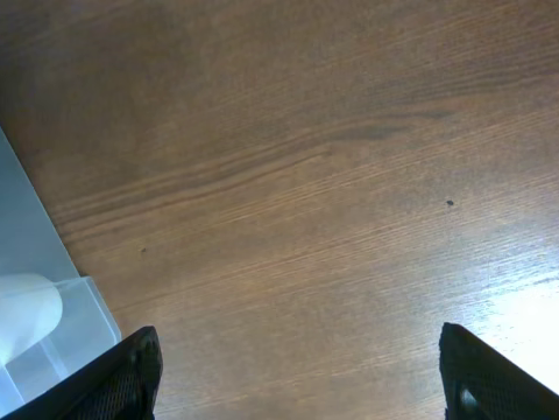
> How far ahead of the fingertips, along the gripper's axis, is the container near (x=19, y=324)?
150 millimeters
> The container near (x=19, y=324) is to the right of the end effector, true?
no
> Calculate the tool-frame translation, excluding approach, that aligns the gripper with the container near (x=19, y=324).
left 208 millimeters and down 128 millimeters
